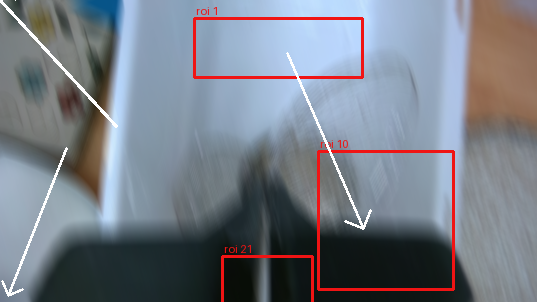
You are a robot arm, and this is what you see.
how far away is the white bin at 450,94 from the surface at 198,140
29.7 cm.
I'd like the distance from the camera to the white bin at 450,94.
25.8 cm.
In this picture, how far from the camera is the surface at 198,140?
37.4 cm.
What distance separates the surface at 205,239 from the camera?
3.4 cm.
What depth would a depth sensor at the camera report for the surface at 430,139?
26.6 cm.
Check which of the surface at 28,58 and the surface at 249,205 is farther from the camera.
The surface at 28,58.
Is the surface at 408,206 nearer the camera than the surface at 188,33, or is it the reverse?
The surface at 408,206.
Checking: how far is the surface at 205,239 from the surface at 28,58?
47.9 cm.
